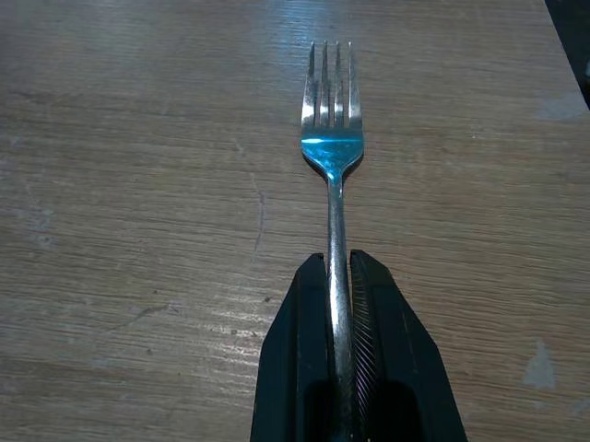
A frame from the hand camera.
**Question:** Locate a shiny silver metal fork and estimate the distance from the camera (inches).
**Answer:** x=333, y=156, 4.8 in

**Question:** Find the depth of the point at x=205, y=349. Report lengths in inches.
**Answer:** 4.2 in.

**Question:** Check whether the camera can see a pale wood-grain desk.
**Answer:** Yes.

